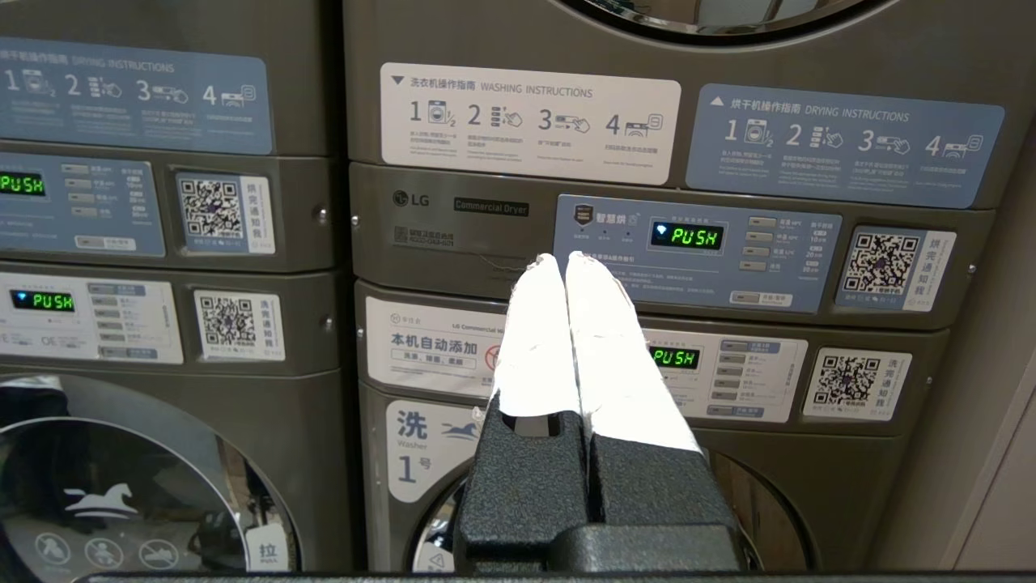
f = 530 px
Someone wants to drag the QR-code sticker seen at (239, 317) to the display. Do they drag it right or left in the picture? Right.
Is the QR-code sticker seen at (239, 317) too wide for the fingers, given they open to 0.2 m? No.
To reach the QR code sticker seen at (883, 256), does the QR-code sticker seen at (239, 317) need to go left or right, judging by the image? Right.
